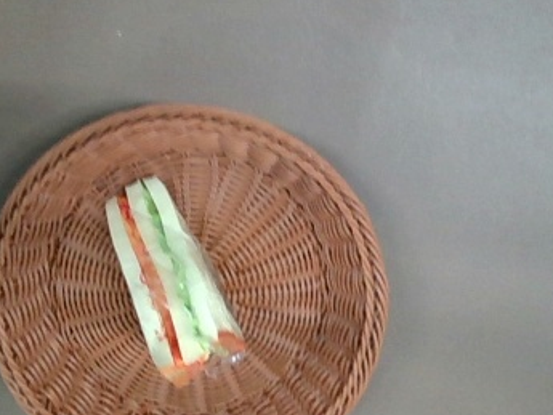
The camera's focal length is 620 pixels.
the spot at x=61, y=370 z-depth = 47.4 cm.
the basket @ x=306, y=263 depth estimate = 48.7 cm.
closer to camera (the sandwich vs the spot at x=217, y=189) = The sandwich.
